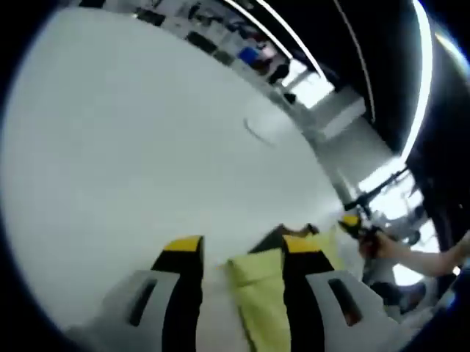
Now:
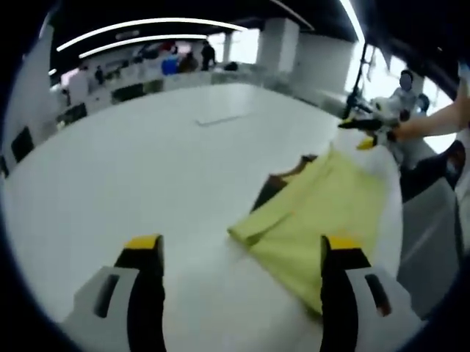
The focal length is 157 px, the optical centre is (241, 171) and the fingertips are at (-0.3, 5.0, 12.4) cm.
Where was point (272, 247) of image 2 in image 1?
[257, 297]
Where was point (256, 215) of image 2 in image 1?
[251, 259]
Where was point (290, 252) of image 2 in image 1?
[270, 309]
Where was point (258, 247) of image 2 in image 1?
[244, 291]
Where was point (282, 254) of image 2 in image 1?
[263, 307]
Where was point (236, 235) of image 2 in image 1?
[233, 270]
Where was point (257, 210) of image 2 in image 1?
[254, 254]
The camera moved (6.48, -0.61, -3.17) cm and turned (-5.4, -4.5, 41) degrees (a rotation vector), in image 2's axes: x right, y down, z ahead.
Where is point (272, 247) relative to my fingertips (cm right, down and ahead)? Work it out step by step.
Match in image 1: (257, 297)
Lens distortion: too large to triangulate
Depth by eye ≈ 16.8 cm
Right of the camera ≈ 3.7 cm
Down from the camera ≈ 9.0 cm
Offset = (right, down, depth) − fingertips = (3.7, 9.0, 16.8) − (-0.3, 5.0, 12.4) = (4.0, 4.0, 4.4) cm
Would closing now pinch that exact spot? no
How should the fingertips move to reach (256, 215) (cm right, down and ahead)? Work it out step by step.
Match in image 1: (251, 259)
Lens distortion: too large to triangulate
Depth by eye ≈ 20.3 cm
Right of the camera ≈ 2.1 cm
Down from the camera ≈ 5.9 cm
Offset = (right, down, depth) − fingertips = (2.1, 5.9, 20.3) − (-0.3, 5.0, 12.4) = (2.4, 0.9, 7.9) cm
Would closing now pinch that exact spot? no
